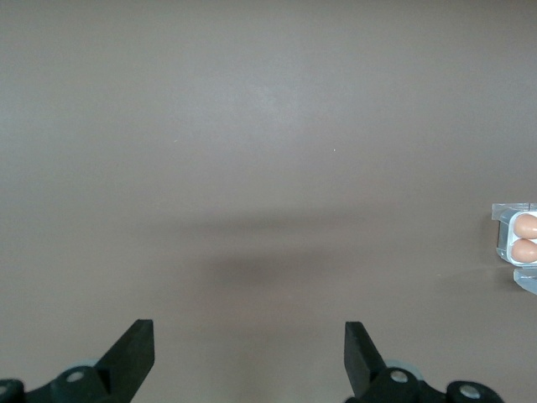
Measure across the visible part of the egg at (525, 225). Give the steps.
Real size: about 4.1 cm
Edges: (525, 214), (525, 238)
Size in pixels = 238 - 214 = 24 px
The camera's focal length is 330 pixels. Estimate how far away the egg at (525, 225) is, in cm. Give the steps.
Depth = focal length * real size / size in pixels = 330 * 4.1 / 24 = 56.4 cm
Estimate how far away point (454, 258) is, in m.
0.601
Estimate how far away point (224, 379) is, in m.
0.635
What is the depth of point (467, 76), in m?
0.548
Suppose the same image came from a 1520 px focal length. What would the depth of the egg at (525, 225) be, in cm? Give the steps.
Depth = focal length * real size / size in pixels = 1520 * 4.1 / 24 = 259.7 cm
